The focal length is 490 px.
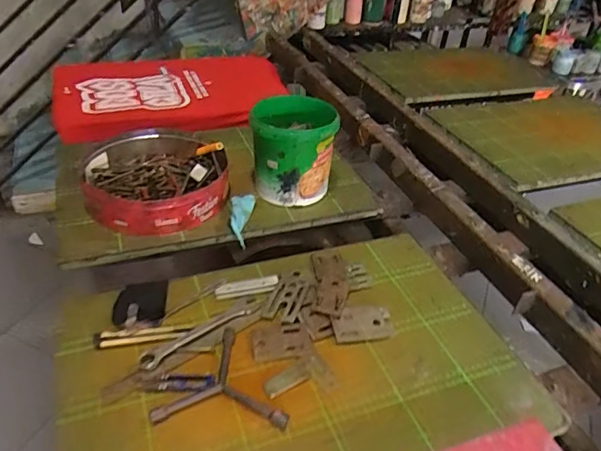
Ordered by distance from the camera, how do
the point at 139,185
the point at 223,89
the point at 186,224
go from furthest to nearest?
the point at 223,89, the point at 139,185, the point at 186,224

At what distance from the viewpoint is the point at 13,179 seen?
7.847 feet

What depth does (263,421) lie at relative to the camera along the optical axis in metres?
0.582

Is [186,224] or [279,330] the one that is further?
[186,224]

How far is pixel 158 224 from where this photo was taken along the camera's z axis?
0.823m

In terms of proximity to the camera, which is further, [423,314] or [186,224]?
[186,224]

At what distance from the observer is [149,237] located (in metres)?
0.826

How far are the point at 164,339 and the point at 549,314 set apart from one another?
1.831 feet

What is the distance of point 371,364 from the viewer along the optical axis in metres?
0.663

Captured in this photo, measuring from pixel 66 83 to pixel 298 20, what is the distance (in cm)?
129.9

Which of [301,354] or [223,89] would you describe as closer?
[301,354]

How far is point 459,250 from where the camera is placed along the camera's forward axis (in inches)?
35.05

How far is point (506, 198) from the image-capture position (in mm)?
944

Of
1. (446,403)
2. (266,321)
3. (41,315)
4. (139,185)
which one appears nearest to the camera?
(446,403)

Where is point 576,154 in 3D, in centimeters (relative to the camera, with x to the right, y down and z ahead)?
(68.3, -17.6, 120.6)

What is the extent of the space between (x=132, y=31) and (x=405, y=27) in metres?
1.400

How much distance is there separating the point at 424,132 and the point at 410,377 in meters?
0.660

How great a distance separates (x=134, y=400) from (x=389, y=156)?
728 mm

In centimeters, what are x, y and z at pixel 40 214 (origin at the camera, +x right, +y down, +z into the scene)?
(-119.3, -4.8, 223.2)

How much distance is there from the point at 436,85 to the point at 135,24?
4.501ft

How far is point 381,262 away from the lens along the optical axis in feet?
2.723

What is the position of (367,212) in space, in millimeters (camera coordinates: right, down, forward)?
(131, -25, 961)

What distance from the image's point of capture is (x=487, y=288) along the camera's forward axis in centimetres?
208.1
